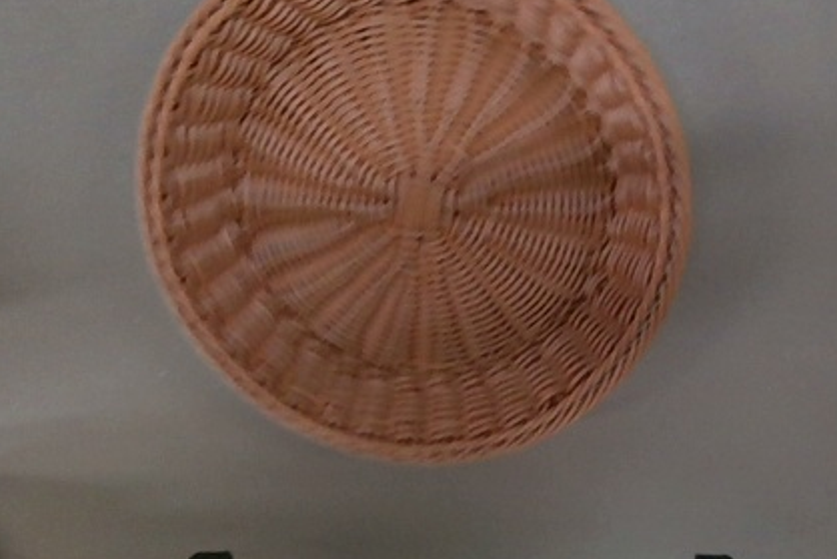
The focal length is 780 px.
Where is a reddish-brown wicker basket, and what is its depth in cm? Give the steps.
Location: (417, 191)
Endpoints: (228, 374), (602, 0)
Apparent size = √((602 - 228)² + (374 - 0)²) = 529 px
Actual size ≈ 28.6 cm
Distance = focal length · actual size / apparent size = 780 · 28.6 / 529 = 42.2 cm
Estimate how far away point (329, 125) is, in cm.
43.0
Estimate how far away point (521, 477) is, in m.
0.53
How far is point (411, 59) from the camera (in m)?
0.42
